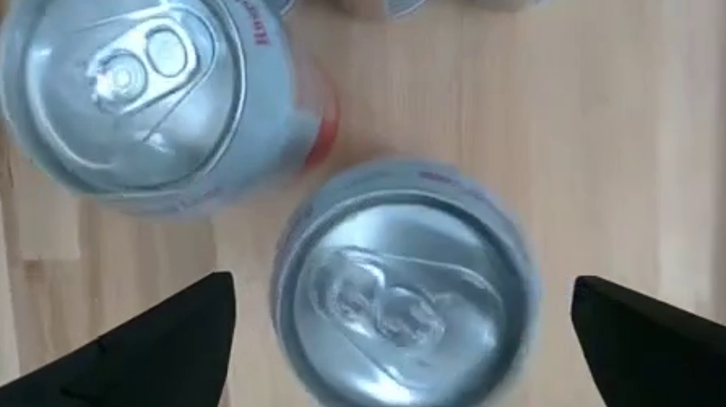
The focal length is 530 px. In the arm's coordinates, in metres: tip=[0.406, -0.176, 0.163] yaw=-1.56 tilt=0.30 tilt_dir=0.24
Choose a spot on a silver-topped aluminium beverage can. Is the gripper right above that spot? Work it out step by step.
Silver-topped aluminium beverage can: pixel (403, 297)
Spot straight below the gripper: (418, 292)
Error right in the picture ≈ -0.003 m
Error up in the picture ≈ -0.001 m
Picture right, in the arm's axes = (cos(yaw), sin(yaw)) = (cos(-1.56), sin(-1.56)) = (0.011, -1.000)
Picture up, in the arm's axes = (-sin(yaw), cos(yaw)) = (1.000, 0.011)
Move = error right * picture right + error up * picture up = -0.003 * (0.011, -1.000) + (-0.001) * (1.000, 0.011) = (-0.001, 0.003) m
Goal = tip + move = (0.406, -0.176) + (-0.001, 0.003) = (0.405, -0.173) m
Distance to move = sqrt((-0.001)^2 + 0.003^2) = 0.003 m
Lined up (within 0.02 m)? 0.003 < 0.02, so yes
